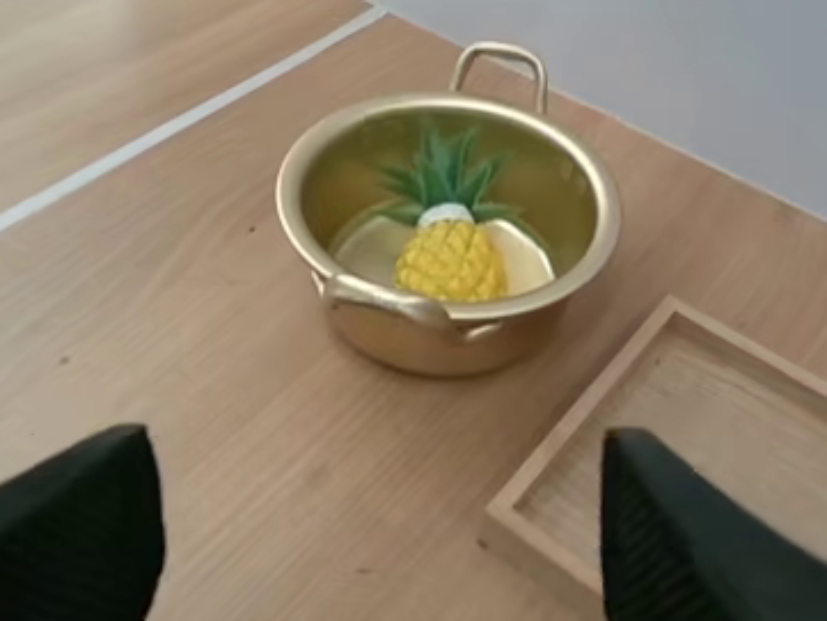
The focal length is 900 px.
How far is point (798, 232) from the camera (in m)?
0.545
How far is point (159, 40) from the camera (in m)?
0.639
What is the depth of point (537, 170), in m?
0.485
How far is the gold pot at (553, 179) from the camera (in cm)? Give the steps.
True size ≈ 15.7 cm
Opposite edges: (394, 96), (523, 355)
Size in the image = √((523 − 394)² + (355 − 96)²) = 289 px
Depth = focal length × true size / size in the image = 900 × 15.7 / 289 = 48.9 cm
